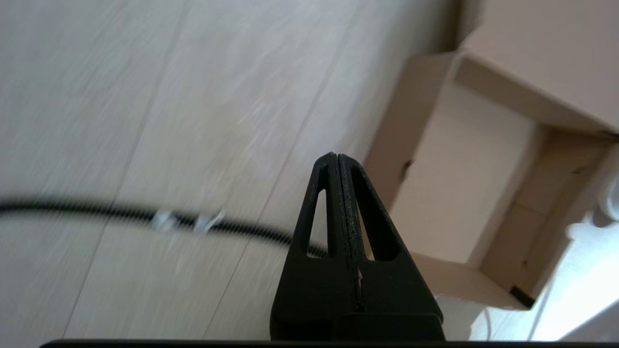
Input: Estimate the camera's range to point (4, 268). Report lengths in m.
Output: 0.438 m
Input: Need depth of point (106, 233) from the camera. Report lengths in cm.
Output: 45.2 cm
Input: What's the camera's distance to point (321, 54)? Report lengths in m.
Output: 0.445 m
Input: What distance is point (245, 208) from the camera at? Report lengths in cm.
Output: 48.5 cm
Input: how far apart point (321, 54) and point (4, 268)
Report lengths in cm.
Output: 54.1 cm
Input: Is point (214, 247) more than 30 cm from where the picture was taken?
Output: yes
